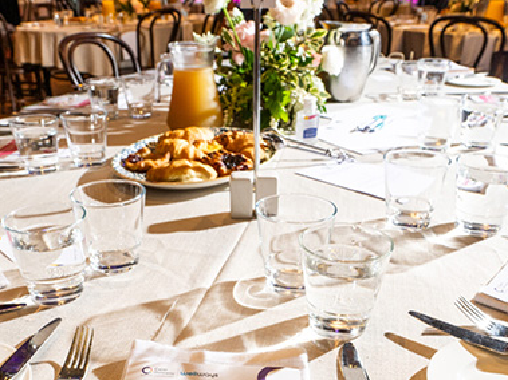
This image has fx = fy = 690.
The drinking glass seen at [342, 276] is how far from the camera?
1. 531 millimeters
2. 265 millimeters
1.
What distance is the point at [38, 291] from the camera at?
1. 425 millimeters
2. 616 millimeters
2.
Guess how far the point at [55, 241] is from the lens.
1. 601 millimeters
2. 425 millimeters
1.
What's the distance to the point at [353, 282] from the camera position?
1. 217 millimeters
2. 340 millimeters
3. 531 millimeters
4. 139 millimeters
3.
Please estimate how far the point at [353, 282] lies from the drinking glass seen at [342, 276]. Roughly is fine.
10 millimeters
